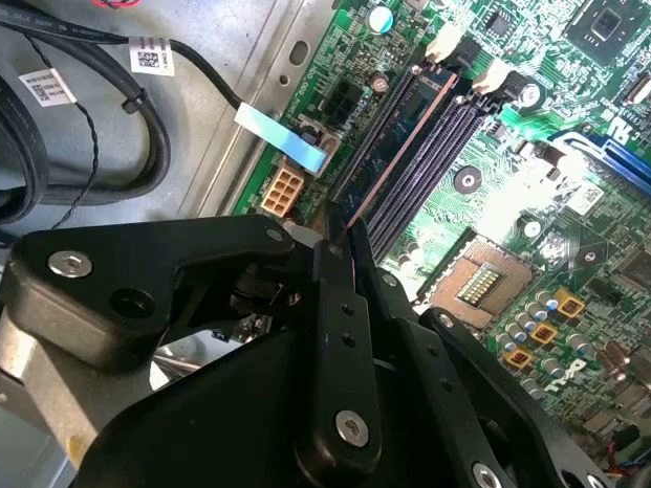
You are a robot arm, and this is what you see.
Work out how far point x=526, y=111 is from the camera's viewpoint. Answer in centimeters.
16.3 centimeters.
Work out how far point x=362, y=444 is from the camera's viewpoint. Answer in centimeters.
6.2 centimeters.
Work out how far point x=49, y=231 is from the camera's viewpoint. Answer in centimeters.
7.3 centimeters.
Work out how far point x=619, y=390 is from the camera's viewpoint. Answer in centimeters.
23.2 centimeters.
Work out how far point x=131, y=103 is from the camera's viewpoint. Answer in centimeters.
15.4 centimeters.
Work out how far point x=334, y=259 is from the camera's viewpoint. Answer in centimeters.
12.1 centimeters.
